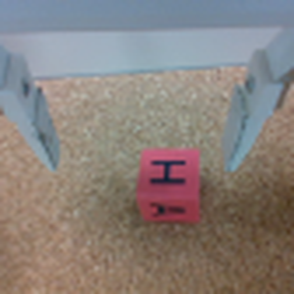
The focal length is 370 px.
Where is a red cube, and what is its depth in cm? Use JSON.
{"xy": [169, 190], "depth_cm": 20.6}
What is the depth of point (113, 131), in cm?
28.4
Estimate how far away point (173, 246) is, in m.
0.225
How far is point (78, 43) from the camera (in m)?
0.303
